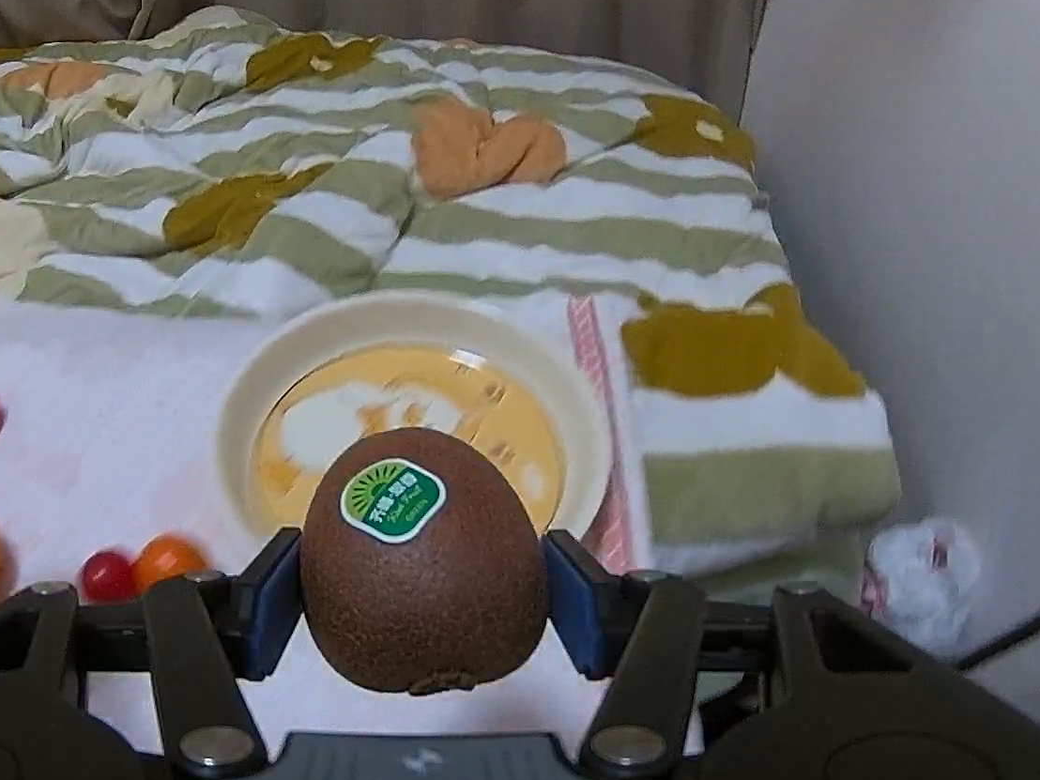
A string stretched from the plate at (263, 402) to the stickered kiwi at (424, 561) would measure 0.28 m.
The true width of the stickered kiwi is 0.04 m.
